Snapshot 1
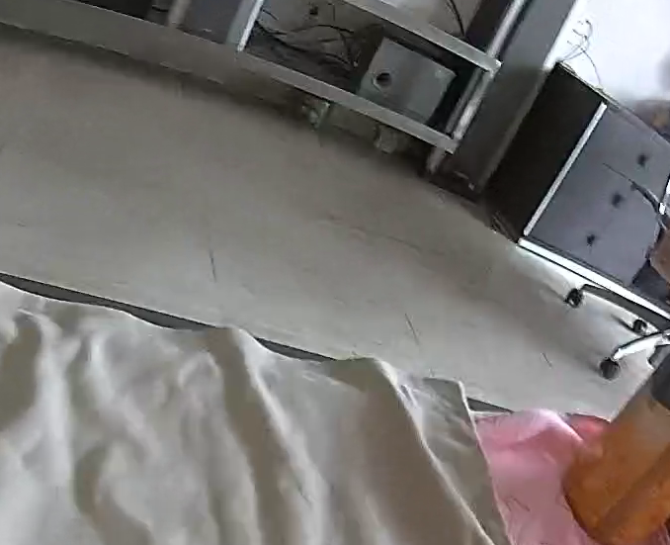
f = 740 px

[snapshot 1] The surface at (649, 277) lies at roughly 245 centimetres from the camera.
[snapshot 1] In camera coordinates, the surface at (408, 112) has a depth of 229 centimetres.
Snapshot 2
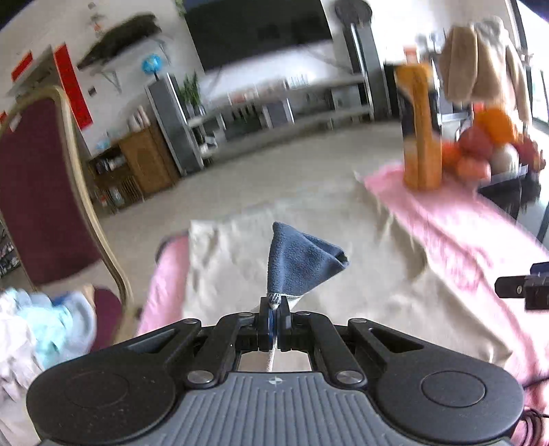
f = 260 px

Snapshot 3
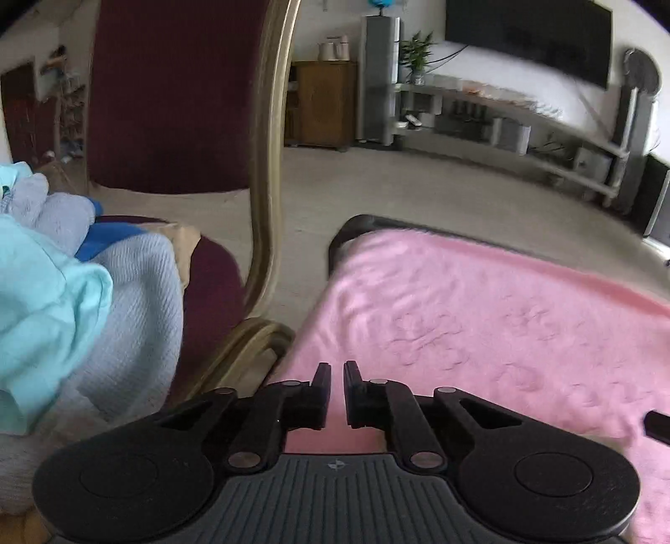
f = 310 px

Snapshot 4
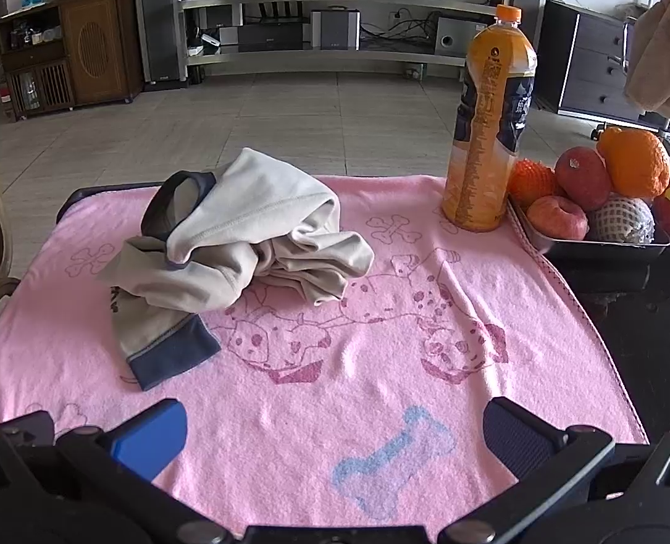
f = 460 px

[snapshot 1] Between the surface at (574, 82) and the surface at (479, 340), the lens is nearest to the surface at (479, 340).
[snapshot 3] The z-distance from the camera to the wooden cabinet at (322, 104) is 168 centimetres.
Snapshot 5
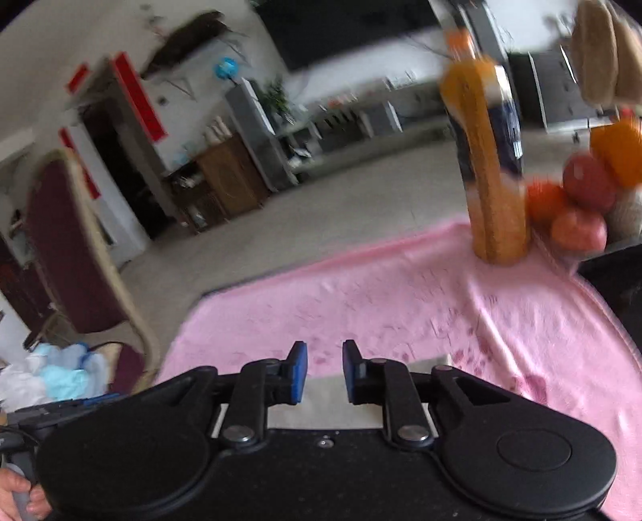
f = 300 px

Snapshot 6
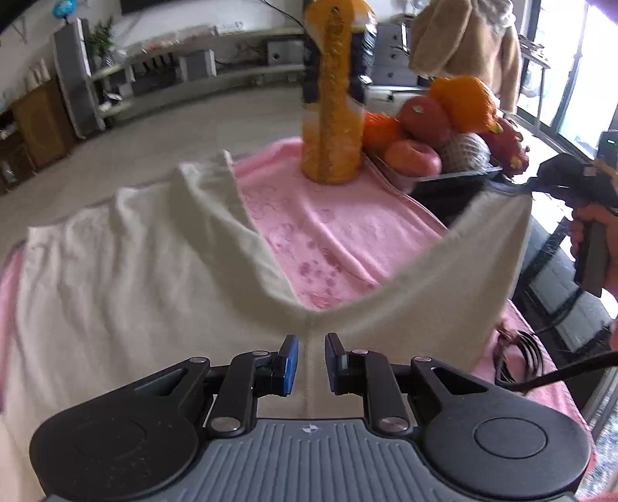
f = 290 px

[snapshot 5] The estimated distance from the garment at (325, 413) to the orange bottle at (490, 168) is 33 centimetres.
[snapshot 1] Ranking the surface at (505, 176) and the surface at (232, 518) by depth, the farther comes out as the surface at (505, 176).
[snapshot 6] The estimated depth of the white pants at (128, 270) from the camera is 28 centimetres.
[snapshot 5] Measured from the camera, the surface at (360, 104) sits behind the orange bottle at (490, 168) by 154 centimetres.
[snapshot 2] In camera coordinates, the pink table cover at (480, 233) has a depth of 33 centimetres.
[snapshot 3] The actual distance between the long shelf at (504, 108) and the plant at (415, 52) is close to 65 centimetres.
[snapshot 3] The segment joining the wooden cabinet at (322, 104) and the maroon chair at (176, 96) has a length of 174 centimetres.
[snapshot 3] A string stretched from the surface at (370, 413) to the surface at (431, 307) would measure 18 centimetres.
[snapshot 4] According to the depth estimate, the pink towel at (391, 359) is 43 centimetres from the camera.
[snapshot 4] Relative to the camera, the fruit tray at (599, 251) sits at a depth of 53 centimetres.
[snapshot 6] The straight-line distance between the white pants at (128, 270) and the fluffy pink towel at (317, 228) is 23 centimetres.
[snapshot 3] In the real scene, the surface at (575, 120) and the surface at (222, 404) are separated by 238 centimetres, point to point.
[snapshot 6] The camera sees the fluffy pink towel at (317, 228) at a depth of 33 centimetres.
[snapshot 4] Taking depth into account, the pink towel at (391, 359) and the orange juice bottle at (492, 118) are 30 centimetres apart.
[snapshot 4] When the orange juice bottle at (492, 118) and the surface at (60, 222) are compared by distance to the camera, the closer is the orange juice bottle at (492, 118).
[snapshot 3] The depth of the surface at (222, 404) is 8 centimetres.
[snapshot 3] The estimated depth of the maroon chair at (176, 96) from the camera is 24 centimetres.
